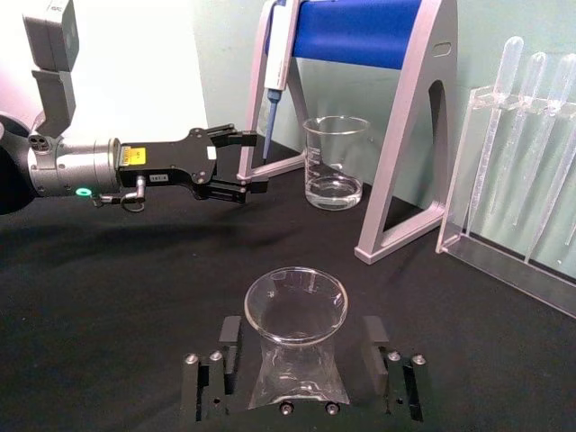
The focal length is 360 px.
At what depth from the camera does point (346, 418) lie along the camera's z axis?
10.4 centimetres

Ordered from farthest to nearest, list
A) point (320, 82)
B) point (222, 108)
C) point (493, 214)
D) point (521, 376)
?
point (222, 108), point (320, 82), point (493, 214), point (521, 376)

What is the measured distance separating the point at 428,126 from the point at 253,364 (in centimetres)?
36.5

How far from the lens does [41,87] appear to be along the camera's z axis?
0.270 m

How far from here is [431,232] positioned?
457 millimetres

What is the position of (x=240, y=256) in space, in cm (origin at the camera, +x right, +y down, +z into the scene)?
(-5.4, 4.9, 42.4)

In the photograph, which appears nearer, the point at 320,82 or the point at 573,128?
the point at 573,128

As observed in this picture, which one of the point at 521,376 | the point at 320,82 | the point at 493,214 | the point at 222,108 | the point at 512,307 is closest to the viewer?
the point at 521,376

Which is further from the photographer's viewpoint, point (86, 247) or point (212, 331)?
point (86, 247)

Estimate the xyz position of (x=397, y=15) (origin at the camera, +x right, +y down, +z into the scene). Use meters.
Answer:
(0.110, -0.198, 0.347)

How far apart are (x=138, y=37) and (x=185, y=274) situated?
2.421 ft

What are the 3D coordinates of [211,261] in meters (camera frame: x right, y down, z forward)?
(-0.087, 0.053, 0.417)

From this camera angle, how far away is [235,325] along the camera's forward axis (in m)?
0.154

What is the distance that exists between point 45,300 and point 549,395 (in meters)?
0.464

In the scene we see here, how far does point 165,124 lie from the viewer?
3.288 feet

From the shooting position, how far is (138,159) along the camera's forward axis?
0.351 meters

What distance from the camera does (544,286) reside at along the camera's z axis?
35.5 centimetres

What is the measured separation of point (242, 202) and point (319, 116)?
1.135 feet

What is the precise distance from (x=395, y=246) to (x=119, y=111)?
0.819 metres

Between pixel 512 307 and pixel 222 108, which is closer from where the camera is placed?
pixel 512 307

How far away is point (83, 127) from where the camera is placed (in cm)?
89.9

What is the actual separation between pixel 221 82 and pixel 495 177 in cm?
70.8

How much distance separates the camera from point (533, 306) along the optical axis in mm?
339
